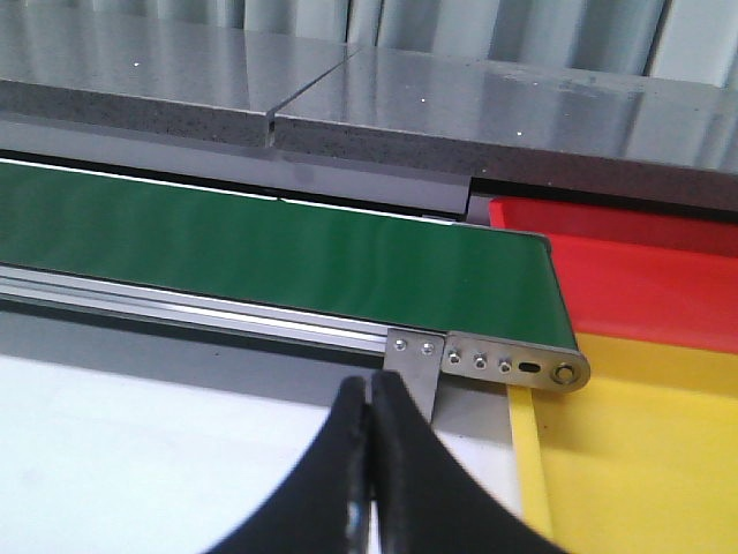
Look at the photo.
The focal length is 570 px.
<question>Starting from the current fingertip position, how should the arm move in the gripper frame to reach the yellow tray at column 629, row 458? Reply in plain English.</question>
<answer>Approximately 15.2 cm to the right, 15.6 cm down and 18.1 cm forward.</answer>
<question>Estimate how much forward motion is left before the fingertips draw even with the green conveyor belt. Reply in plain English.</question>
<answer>Roughly 26.5 cm.</answer>
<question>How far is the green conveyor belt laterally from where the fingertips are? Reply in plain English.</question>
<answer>Approximately 3.1 cm to the left.</answer>
